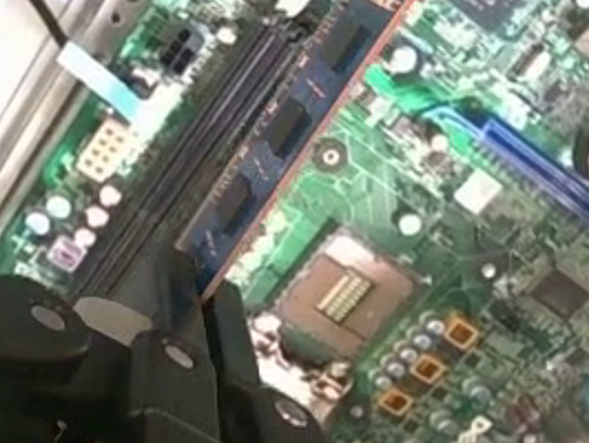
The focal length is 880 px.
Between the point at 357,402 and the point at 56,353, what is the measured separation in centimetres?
26.1

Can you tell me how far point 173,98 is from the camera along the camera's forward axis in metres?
0.293

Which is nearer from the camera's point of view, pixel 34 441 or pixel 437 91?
pixel 34 441

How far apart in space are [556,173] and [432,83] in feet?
0.170

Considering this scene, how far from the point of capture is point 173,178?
30.1cm

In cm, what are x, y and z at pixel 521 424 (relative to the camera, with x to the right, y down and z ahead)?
(9.0, 8.2, 36.2)

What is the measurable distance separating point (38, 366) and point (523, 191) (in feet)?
0.841

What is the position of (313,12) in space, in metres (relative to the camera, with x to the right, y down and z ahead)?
(0.005, -0.063, 0.280)

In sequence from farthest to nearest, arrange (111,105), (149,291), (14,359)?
1. (111,105)
2. (149,291)
3. (14,359)

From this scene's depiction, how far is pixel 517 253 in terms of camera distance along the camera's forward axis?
13.25 inches

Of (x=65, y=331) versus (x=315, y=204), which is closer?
(x=65, y=331)

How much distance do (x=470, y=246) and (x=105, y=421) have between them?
0.804 ft

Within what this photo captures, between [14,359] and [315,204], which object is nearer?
[14,359]

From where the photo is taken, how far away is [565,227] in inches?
13.22

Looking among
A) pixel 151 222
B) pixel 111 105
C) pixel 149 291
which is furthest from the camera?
pixel 151 222

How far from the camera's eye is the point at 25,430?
0.103 m

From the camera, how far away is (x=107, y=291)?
0.312 metres

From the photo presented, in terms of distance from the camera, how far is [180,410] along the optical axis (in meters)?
0.104

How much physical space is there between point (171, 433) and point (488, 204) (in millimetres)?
250

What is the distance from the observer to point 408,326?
34.1cm

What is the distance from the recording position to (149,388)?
105 millimetres

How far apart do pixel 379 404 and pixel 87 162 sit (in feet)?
0.483

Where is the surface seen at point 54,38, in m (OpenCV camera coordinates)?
(-0.077, -0.058, 0.279)
